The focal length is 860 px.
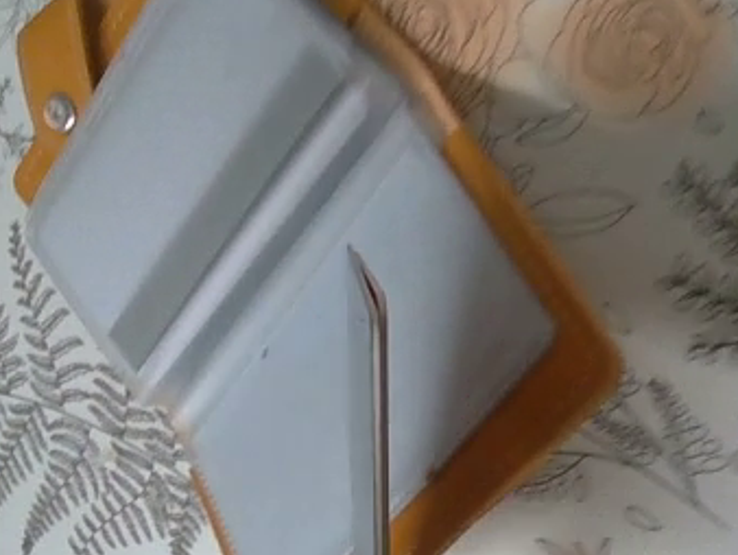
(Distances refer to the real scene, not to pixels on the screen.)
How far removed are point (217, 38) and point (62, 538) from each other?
5.79 inches

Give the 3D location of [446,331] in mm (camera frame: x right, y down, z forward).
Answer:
(14, 10, 153)

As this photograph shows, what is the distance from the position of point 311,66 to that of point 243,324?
0.182 ft

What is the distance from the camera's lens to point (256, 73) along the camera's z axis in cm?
18.5

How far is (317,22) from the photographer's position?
0.179 metres

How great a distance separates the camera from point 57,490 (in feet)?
0.790

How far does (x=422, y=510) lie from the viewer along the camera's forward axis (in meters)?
0.147

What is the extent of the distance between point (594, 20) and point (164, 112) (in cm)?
9.7

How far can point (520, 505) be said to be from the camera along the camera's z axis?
0.165m

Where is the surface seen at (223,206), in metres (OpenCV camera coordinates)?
(-0.031, -0.015, 0.187)

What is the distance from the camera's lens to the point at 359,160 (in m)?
0.169

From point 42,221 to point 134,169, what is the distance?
0.036m

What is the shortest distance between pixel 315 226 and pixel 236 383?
0.131 ft

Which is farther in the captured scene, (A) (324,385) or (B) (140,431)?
(B) (140,431)

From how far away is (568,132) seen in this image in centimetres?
16.0

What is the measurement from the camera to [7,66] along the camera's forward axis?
0.248 m

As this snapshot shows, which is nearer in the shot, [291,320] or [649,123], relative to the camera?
[649,123]

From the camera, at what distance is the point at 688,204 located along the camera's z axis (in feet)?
0.485

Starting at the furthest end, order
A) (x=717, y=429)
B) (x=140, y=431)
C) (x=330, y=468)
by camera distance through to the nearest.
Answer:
(x=140, y=431), (x=330, y=468), (x=717, y=429)

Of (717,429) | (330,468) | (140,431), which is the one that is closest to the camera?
(717,429)

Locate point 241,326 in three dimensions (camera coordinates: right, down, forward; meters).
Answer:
(-0.028, 0.011, 0.185)

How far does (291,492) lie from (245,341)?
0.034 metres

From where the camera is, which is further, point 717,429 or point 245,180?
point 245,180
